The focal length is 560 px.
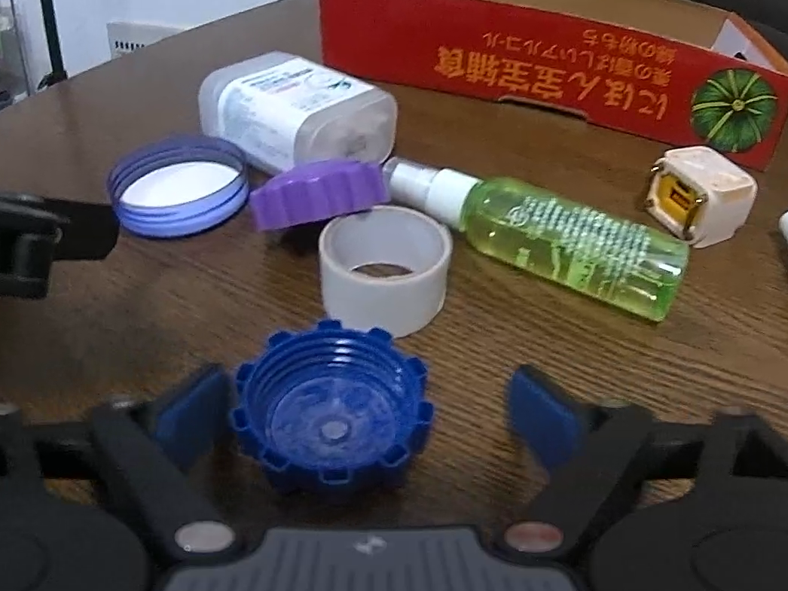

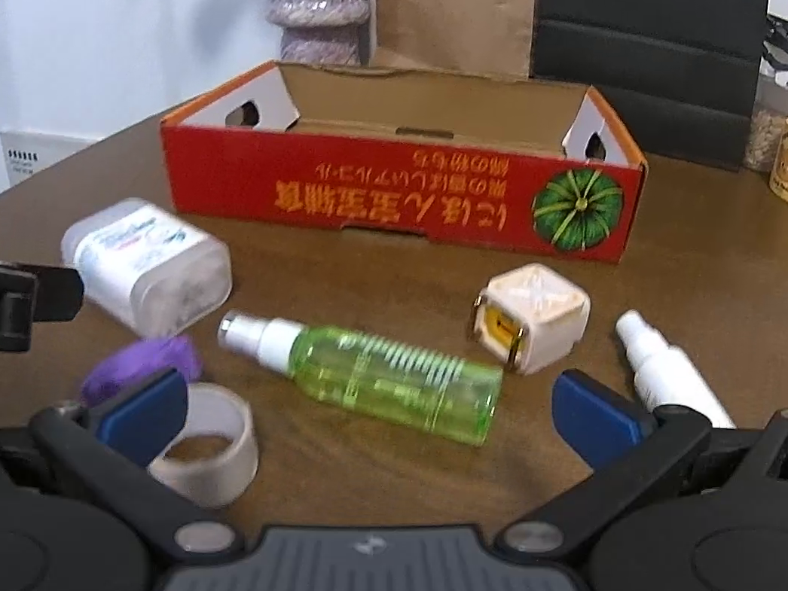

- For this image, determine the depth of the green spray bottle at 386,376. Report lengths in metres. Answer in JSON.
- {"result_m": 0.222}
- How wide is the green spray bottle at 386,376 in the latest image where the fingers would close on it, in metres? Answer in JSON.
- {"result_m": 0.034}
